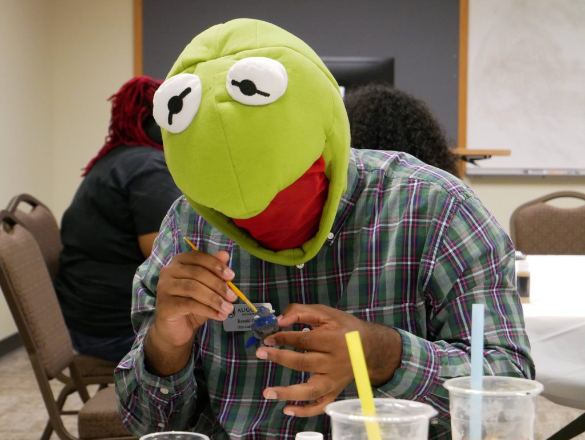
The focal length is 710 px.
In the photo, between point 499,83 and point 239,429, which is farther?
point 499,83

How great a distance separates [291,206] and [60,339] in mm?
1159

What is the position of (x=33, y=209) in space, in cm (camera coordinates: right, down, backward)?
(-105, -4, -288)

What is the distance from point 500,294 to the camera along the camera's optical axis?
0.96 metres

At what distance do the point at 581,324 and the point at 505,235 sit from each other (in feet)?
2.64

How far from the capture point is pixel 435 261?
100cm

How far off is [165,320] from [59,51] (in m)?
4.74

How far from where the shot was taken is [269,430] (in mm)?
1033

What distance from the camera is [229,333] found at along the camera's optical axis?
3.54 ft

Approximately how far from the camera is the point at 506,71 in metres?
5.02

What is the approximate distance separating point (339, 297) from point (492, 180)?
4.28 m

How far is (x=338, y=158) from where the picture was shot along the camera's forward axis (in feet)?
2.93

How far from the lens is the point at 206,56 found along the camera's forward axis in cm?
82

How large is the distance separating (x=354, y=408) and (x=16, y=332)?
4425mm

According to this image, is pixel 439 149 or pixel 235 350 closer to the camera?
pixel 235 350

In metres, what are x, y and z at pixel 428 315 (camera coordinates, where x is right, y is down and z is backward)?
(0.20, 0.14, -1.04)

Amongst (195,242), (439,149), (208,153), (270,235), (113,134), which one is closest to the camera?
(208,153)

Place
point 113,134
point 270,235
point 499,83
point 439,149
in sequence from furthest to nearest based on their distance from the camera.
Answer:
point 499,83 > point 113,134 > point 439,149 > point 270,235

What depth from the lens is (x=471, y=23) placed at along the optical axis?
5035 mm

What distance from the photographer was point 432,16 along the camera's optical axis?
5062 mm

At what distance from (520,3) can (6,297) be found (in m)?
4.38

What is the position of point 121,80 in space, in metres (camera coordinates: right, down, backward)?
(-1.25, -1.01, -5.20)

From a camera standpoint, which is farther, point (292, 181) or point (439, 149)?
point (439, 149)
